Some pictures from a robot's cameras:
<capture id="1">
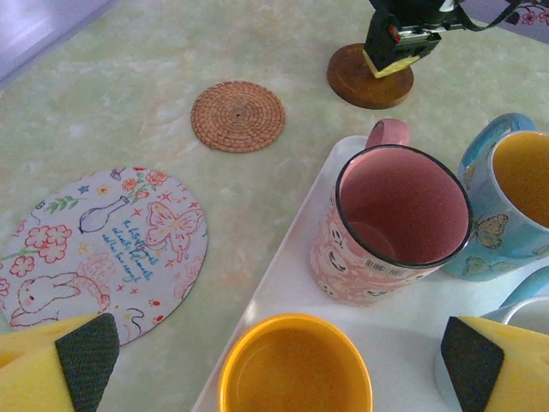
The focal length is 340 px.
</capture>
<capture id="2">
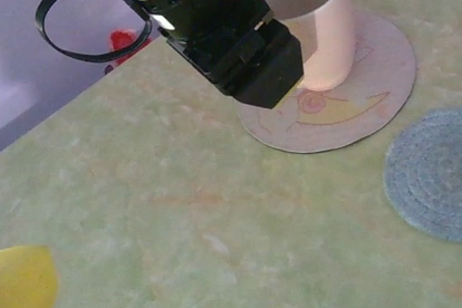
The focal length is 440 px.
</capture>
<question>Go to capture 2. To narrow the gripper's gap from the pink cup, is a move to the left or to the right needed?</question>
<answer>right</answer>
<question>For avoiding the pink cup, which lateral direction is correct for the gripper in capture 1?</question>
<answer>left</answer>
